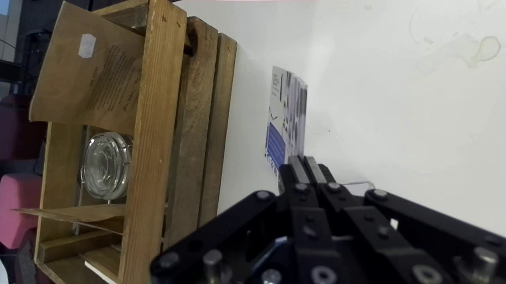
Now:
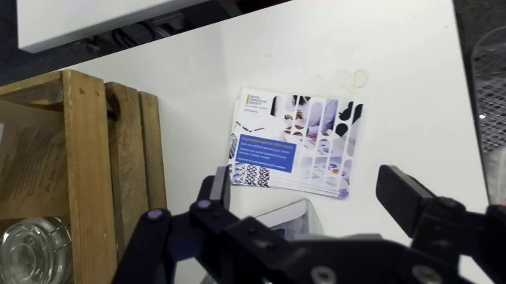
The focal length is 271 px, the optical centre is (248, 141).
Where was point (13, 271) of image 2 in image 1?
[92, 172]
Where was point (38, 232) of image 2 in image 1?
[113, 145]
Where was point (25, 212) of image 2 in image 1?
[105, 124]
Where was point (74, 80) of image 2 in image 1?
[159, 6]
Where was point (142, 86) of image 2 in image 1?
[225, 30]
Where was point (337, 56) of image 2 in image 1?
[463, 15]
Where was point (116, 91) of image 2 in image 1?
[196, 27]
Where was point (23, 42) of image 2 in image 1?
out of view
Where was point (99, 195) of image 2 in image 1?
[161, 122]
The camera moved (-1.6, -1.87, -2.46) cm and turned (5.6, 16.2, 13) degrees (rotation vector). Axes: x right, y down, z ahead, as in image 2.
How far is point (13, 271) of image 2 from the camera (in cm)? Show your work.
Match in image 1: (92, 172)
Lens distortion: small
With the camera's turn undone = (92, 172) rotated by (-5.6, -16.2, -13) degrees = (-21, 265)
Shift in x = -21 - 13 = -34 px
Pixels from centre = -21 - 248 = -269 px
Depth = (focal length * move right - pixels from centre * move ahead) / shift = (271 * (-1.6) - (-269) * (-2.46)) / (-34) = (-433.6 - 661.74) / (-34) = -1095.34 / (-34) = 32.2 cm
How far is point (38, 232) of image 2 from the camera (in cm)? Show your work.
Match in image 1: (113, 145)
Lens distortion: small
With the camera's turn undone = (113, 145) rotated by (-5.6, -16.2, -13) degrees = (5, 223)
Shift in x = 5 - 38 = -33 px
Pixels from centre = 5 - 248 = -243 px
Depth = (focal length * move right - pixels from centre * move ahead) / shift = (271 * (-1.6) - (-243) * (-2.46)) / (-33) = (-433.6 - 597.78) / (-33) = -1031.38 / (-33) = 31.3 cm
